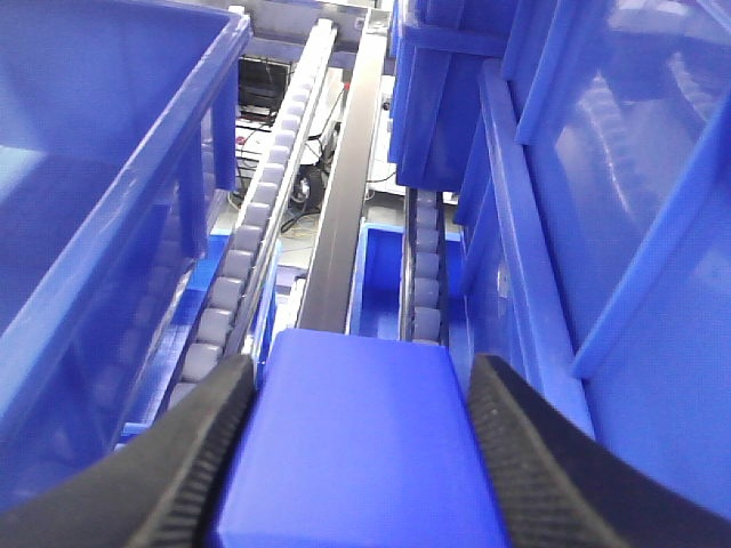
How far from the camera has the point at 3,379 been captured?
0.21 m

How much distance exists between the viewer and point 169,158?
0.33 meters

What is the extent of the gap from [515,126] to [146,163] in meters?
0.26

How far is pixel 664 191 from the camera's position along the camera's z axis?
0.707ft

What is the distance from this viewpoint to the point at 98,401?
30.7 centimetres

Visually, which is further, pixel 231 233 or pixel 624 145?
pixel 231 233

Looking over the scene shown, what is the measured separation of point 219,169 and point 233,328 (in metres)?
0.15

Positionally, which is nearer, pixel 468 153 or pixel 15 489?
pixel 15 489

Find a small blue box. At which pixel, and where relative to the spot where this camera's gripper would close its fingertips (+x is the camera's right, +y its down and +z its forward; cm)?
(367, 445), offset (0.0, -0.2, -3.8)

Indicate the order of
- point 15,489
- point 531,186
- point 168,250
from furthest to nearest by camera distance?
point 168,250 → point 531,186 → point 15,489

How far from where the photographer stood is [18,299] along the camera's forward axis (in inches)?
17.12

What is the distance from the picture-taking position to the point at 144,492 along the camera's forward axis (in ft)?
0.22

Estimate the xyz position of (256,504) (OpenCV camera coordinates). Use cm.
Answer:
(-1.3, 3.1, 7.0)

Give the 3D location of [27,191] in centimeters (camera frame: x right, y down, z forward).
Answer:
(-31.2, -6.0, 52.6)

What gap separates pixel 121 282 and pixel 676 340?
0.27 m

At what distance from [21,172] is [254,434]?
563mm

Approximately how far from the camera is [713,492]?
0.16 m

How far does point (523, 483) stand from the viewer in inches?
3.01
